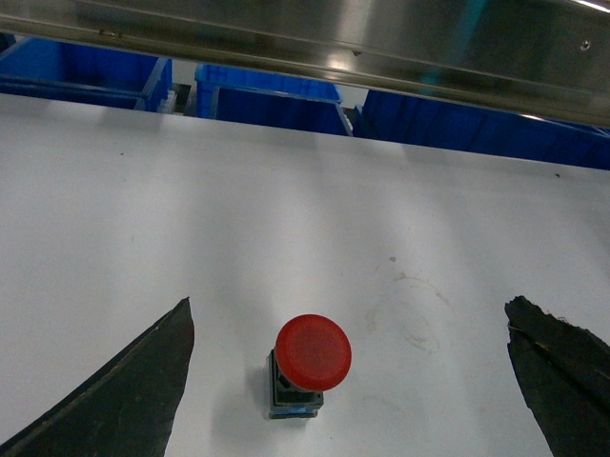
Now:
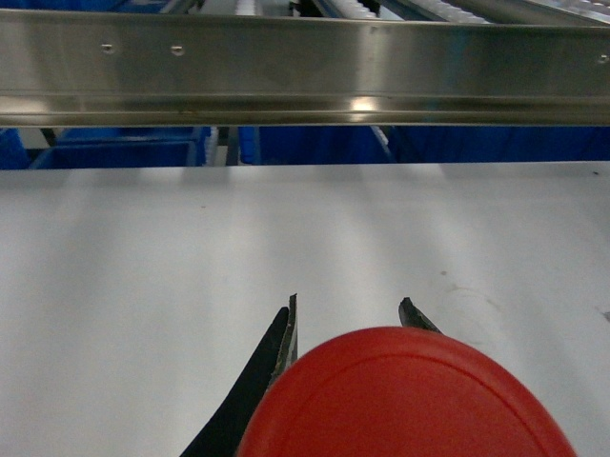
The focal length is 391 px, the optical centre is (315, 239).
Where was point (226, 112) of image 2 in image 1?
[158, 39]
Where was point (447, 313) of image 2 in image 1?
[390, 303]
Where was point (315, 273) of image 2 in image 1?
[245, 243]
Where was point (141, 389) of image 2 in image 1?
out of view
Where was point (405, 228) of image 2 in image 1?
[356, 205]
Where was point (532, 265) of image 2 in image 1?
[488, 260]
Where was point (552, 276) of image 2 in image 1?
[507, 275]
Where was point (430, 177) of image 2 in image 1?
[391, 156]
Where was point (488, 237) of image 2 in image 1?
[445, 226]
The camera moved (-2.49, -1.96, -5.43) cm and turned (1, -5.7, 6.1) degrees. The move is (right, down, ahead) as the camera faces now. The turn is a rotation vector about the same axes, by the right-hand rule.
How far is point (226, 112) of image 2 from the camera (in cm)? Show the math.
In image 1: (158, 39)
Lens distortion: small
With the camera's turn undone = (158, 39) rotated by (-1, 5.7, -6.1) degrees = (184, 69)
Shift in y = 69 - 112 = -43 px
Pixels from centre = 69 - 239 = -170 px
Depth = (focal length · move down - pixels from centre · move ahead) / shift = (391 · (-1.96) - (-170) · (-5.43)) / (-43) = (-766.36 - 923.1) / (-43) = -1689.46 / (-43) = 39.3 cm
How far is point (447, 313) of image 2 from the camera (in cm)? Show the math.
In image 1: (390, 303)
Lens distortion: small
With the camera's turn undone = (390, 303) rotated by (-1, 5.7, -6.1) degrees = (438, 301)
Shift in y = 301 - 313 = -12 px
Pixels from centre = 301 - 239 = 62 px
Depth = (focal length · move down - pixels from centre · move ahead) / shift = (391 · (-1.96) - 62 · (-5.43)) / (-12) = (-766.36 - (-336.66)) / (-12) = -429.7 / (-12) = 35.8 cm
